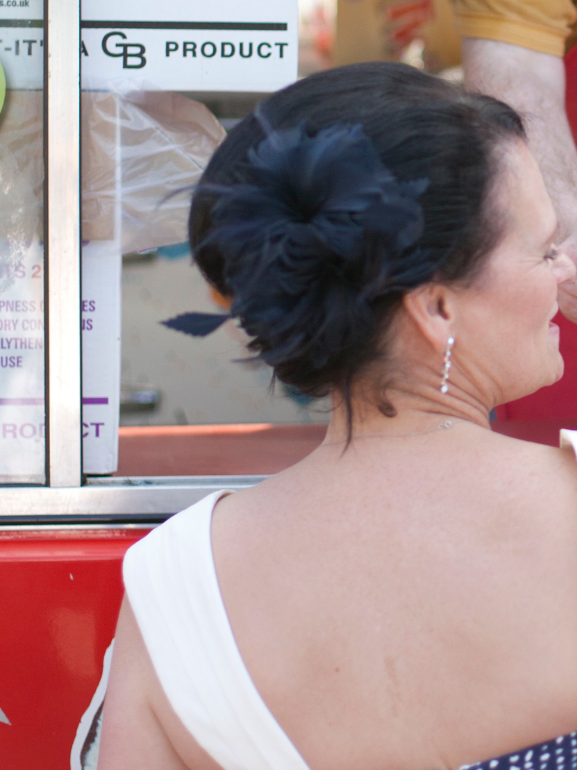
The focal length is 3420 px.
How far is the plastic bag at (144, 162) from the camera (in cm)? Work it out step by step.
Opposite edges: (143, 90), (143, 251)
True size ≈ 15.6 cm
Size in pixels = 251 − 90 = 161 px
Distance from the camera = focal length × true size ÷ size in pixels = 3420 × 15.6 ÷ 161 = 331.4 cm
